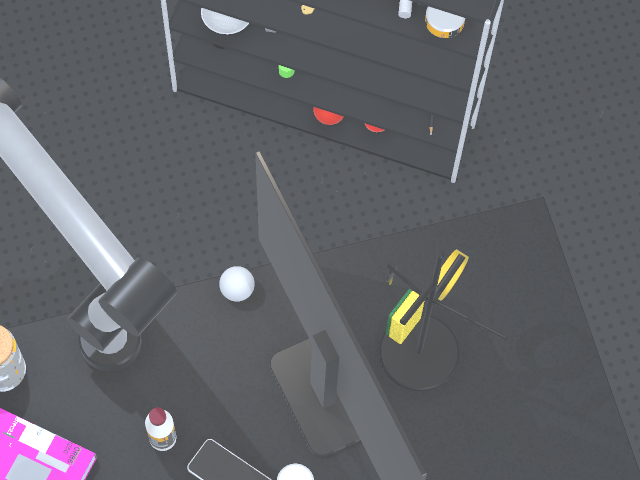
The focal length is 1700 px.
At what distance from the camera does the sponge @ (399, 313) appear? 9.3 feet
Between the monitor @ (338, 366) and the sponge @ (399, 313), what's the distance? 0.6 feet
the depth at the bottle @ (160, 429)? 9.9 feet
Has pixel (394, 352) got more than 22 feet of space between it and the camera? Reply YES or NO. NO
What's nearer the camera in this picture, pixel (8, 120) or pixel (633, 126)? Pixel (8, 120)
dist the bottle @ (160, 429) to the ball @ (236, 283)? 1.1 feet
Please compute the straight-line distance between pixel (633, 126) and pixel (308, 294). 5.3 feet
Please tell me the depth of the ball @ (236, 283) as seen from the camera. 10.4 feet
